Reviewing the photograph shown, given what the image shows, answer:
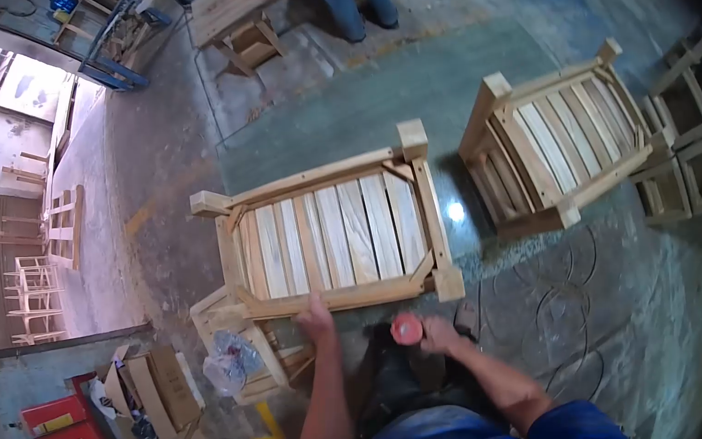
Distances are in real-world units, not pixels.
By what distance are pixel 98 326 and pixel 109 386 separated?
130.4 centimetres

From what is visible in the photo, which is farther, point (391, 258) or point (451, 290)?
point (391, 258)

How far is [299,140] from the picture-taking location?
98.4 cm

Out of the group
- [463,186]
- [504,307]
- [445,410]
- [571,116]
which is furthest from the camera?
[504,307]

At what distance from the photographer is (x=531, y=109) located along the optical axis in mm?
509

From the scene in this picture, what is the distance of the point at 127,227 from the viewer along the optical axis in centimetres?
171.1

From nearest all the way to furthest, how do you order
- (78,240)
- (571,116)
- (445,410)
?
(445,410) → (571,116) → (78,240)

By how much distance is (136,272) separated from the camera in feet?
5.382

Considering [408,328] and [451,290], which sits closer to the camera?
[451,290]

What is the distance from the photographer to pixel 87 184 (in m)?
1.956

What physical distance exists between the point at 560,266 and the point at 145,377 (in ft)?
7.411

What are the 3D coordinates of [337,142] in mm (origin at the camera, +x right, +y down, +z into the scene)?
(-45, -264, 952)

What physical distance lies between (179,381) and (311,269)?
1581 mm

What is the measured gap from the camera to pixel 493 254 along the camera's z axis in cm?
80.4

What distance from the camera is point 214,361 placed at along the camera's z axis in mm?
852

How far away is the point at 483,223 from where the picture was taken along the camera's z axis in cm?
81.4

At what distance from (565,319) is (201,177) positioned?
7.396 ft

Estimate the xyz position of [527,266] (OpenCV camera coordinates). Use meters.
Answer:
(0.842, 0.206, 1.138)

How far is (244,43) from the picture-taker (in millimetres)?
1474

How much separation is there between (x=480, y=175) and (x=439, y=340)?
510mm

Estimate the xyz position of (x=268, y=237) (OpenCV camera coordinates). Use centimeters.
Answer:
(-18.6, 4.0, 62.1)

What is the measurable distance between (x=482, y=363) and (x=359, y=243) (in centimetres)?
35.2

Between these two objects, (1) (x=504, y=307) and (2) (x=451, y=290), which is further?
(1) (x=504, y=307)
